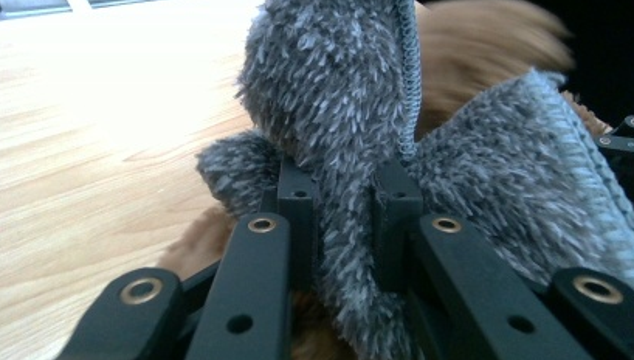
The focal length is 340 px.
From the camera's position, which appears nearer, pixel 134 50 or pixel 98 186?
pixel 98 186

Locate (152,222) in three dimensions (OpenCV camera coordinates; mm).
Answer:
(-107, 28, 218)

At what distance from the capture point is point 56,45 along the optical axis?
0.303 m

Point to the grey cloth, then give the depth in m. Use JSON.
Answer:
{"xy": [351, 134], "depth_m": 0.095}

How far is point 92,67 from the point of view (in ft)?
0.965

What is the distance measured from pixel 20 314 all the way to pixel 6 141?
0.130m

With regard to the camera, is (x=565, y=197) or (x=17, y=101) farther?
(x=17, y=101)

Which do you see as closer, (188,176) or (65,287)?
(65,287)

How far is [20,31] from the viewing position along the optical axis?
0.305 meters

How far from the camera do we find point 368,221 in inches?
3.63

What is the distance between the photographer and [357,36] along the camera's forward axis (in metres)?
0.096

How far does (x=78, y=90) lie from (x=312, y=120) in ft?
0.891

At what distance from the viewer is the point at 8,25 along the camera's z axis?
30.7cm

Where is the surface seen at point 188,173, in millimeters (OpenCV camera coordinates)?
(-95, -5, 247)

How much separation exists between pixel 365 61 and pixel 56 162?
23.7cm

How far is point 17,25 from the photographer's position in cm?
30.9

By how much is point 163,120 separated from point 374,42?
0.226 m

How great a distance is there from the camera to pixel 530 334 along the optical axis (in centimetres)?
4.9
